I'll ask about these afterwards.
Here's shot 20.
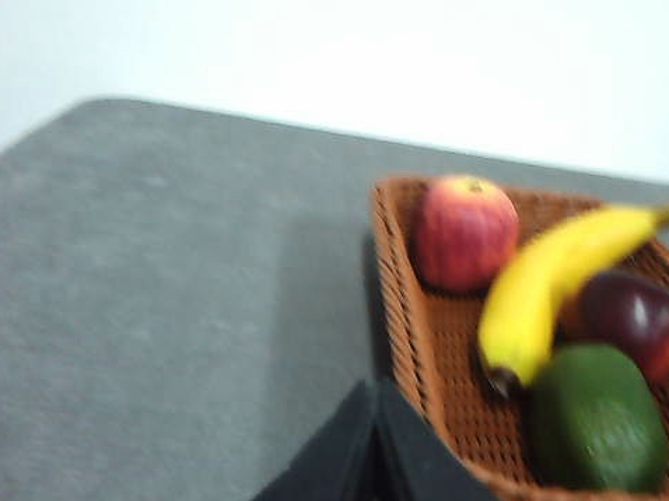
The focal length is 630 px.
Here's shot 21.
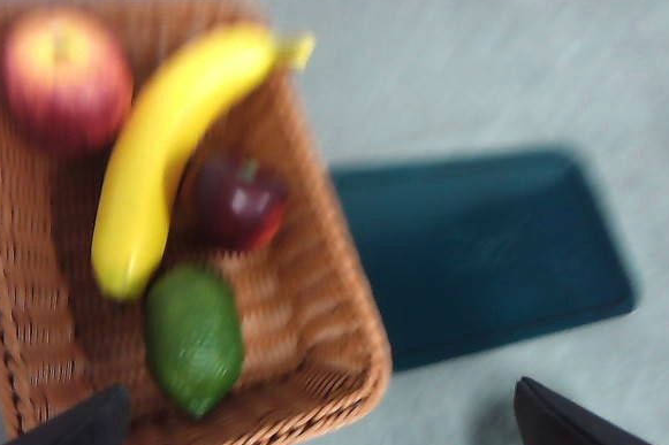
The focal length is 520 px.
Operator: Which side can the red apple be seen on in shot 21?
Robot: left
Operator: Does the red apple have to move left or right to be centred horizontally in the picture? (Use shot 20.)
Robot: left
